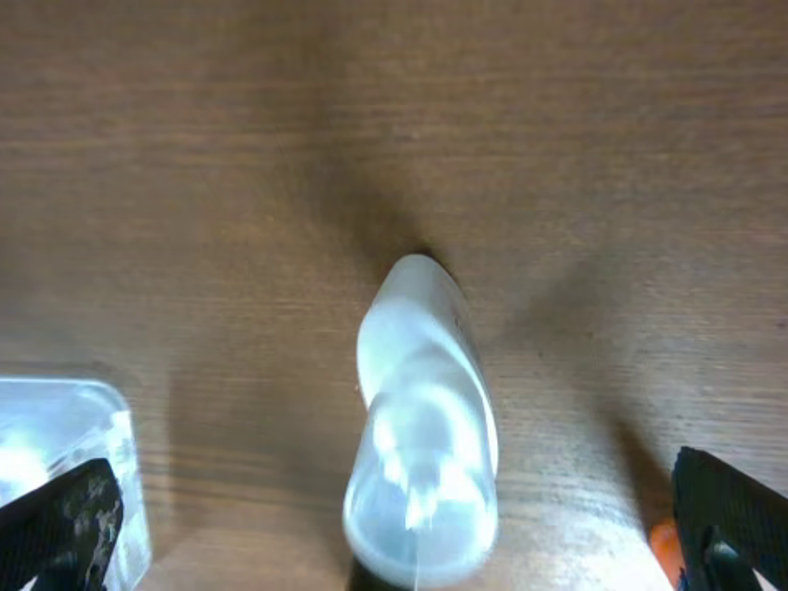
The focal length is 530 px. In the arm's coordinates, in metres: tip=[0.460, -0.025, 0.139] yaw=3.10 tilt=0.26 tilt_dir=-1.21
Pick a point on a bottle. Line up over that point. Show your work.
Bottle: at (421, 491)
Where the gripper would land: (387, 420)
Gap right in the picture ≈ 0.009 m
Gap up in the picture ≈ -0.015 m
Picture right, in the arm's axes = (cos(yaw), sin(yaw)) = (cos(3.10), sin(3.10)) = (-0.999, 0.042)
Picture up, in the arm's axes = (-sin(yaw), cos(yaw)) = (-0.042, -0.999)
Move = gap right · picture right + gap up · picture up = 0.009 · (-0.999, 0.042) + (-0.015) · (-0.042, -0.999) = (-0.008, 0.015) m
Target = tip + move = (0.460, -0.025) + (-0.008, 0.015) = (0.452, -0.010) m
Distance to move = √((-0.008)² + 0.015²) = 0.017 m
Already lined up (within 0.02 m)? 0.017 < 0.02, so yes
